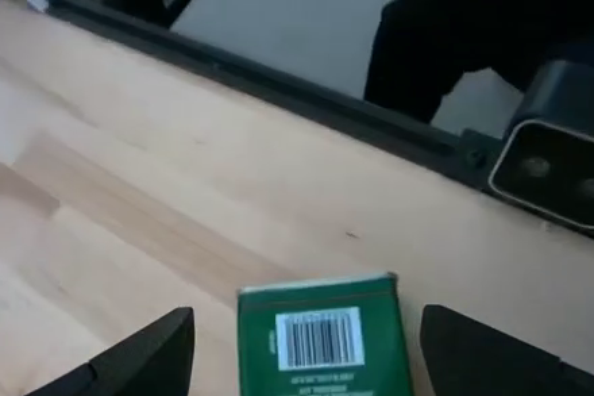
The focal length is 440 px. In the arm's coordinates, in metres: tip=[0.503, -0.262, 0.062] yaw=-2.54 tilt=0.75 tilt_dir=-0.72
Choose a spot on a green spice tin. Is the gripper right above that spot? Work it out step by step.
Green spice tin: pixel (330, 379)
Where the gripper would land: (327, 347)
Error right in the picture ≈ 0.000 m
Error up in the picture ≈ -0.010 m
Picture right, in the arm's axes = (cos(yaw), sin(yaw)) = (cos(-2.54), sin(-2.54)) = (-0.824, -0.566)
Picture up, in the arm's axes = (-sin(yaw), cos(yaw)) = (0.566, -0.824)
Move = error right × picture right + error up × picture up = 0.000 × (-0.824, -0.566) + (-0.010) × (0.566, -0.824) = (-0.006, 0.008) m
Goal = tip + move = (0.503, -0.262) + (-0.006, 0.008) = (0.497, -0.254) m
Distance to move = √((-0.006)² + 0.008²) = 0.010 m
Lined up (within 0.02 m)? 0.010 < 0.02, so yes
